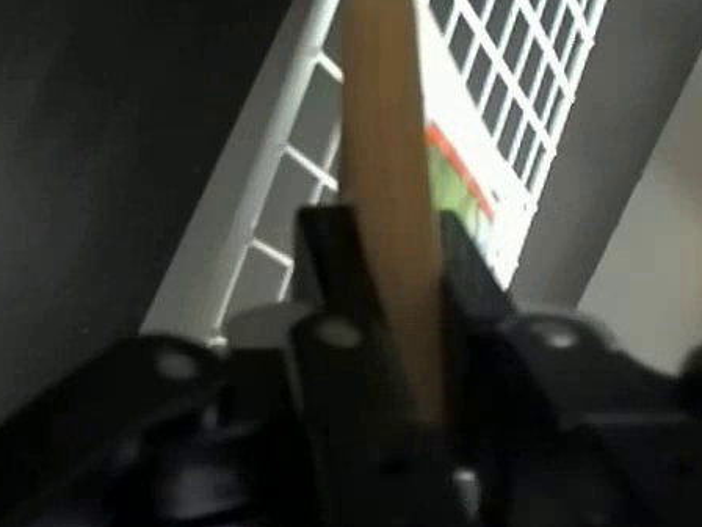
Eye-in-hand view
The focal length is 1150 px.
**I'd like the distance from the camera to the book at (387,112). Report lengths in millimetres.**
Roughly 163 mm.

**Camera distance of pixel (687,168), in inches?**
Its depth is about 34.8 in.

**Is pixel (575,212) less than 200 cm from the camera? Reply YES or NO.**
YES

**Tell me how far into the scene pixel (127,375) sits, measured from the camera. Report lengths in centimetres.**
It's roughly 11.7 cm from the lens.

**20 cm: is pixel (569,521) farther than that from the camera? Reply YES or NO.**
NO

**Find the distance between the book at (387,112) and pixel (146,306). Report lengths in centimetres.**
~47.9 cm

